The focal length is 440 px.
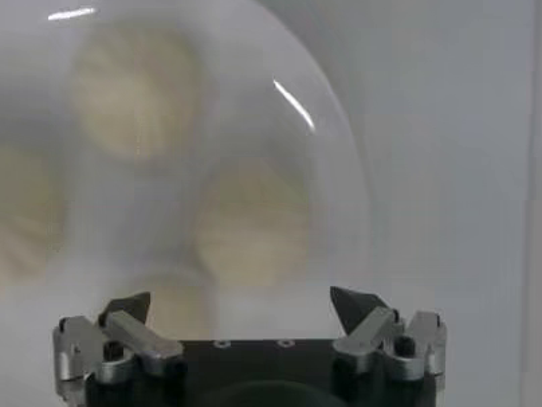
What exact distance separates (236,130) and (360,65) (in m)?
0.12

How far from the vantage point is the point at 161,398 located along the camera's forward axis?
133 mm

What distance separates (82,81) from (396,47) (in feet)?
0.79

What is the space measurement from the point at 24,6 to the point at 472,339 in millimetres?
414

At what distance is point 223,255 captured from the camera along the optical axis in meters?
0.30

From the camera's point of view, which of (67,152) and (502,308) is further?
(502,308)

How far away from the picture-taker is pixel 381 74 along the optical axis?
355mm

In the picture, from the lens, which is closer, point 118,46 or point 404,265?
point 118,46

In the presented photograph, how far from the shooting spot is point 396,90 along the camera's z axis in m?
0.36

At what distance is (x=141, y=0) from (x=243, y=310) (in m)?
0.21

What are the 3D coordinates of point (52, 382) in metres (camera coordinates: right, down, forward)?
(-0.129, 0.106, 0.250)

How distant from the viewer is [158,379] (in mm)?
143

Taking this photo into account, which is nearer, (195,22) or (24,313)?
(24,313)

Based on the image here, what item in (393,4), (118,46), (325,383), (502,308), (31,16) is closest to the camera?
(325,383)

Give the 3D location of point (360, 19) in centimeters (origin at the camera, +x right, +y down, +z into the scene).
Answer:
(6.8, -14.2, 34.7)

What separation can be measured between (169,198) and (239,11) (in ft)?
0.41

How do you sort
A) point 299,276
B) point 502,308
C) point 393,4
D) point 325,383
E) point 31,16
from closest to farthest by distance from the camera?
point 325,383 < point 31,16 < point 299,276 < point 393,4 < point 502,308

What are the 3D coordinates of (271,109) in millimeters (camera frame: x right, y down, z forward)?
(0, -64, 300)

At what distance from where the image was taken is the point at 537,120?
16.55 inches

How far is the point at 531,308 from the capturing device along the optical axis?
1.367 ft

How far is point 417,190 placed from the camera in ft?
1.21

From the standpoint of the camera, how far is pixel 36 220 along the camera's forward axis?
248mm

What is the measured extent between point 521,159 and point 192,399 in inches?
15.20
